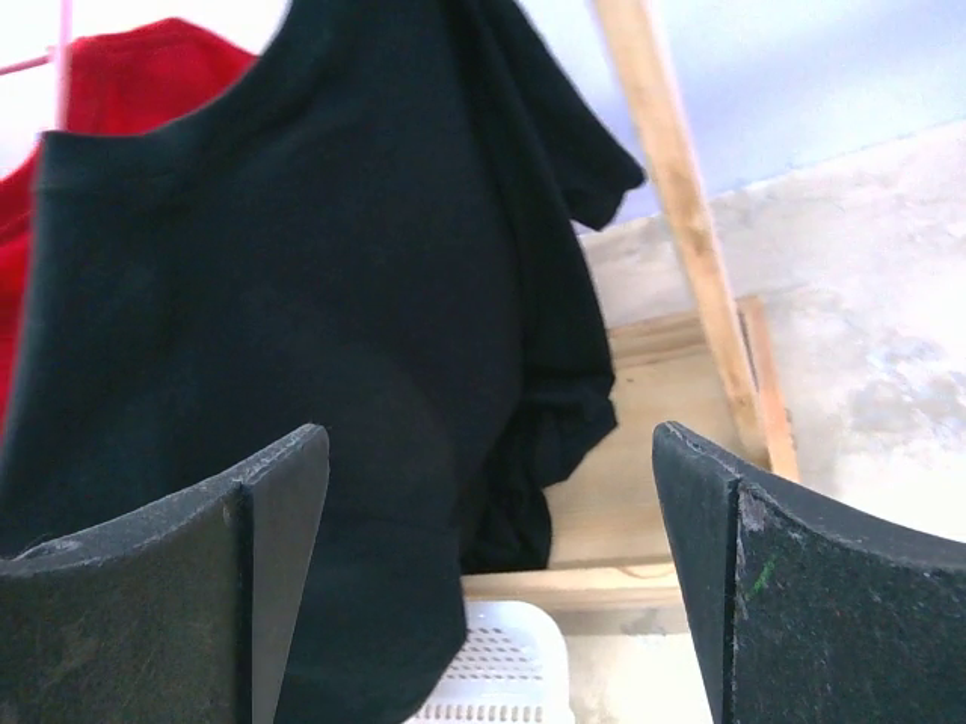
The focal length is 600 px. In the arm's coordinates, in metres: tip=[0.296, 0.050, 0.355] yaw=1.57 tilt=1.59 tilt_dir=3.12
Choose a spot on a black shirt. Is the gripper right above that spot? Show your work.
Black shirt: pixel (302, 302)
Where the gripper would land: (732, 696)
Gap right in the picture ≈ -0.114 m
Gap up in the picture ≈ 0.126 m
Picture right, in the arm's axes = (cos(yaw), sin(yaw)) = (cos(1.57), sin(1.57)) = (0.001, 1.000)
Picture up, in the arm's axes = (-sin(yaw), cos(yaw)) = (-1.000, 0.001)
Move = gap right × picture right + gap up × picture up = -0.114 × (0.001, 1.000) + 0.126 × (-1.000, 0.001) = (-0.126, -0.114) m
New position = tip + move = (0.296, 0.050) + (-0.126, -0.114) = (0.170, -0.064) m
Length of the move = √((-0.126)² + (-0.114)²) = 0.170 m
Lined up (within 0.02 m)? 0.170 ≥ 0.02, so no
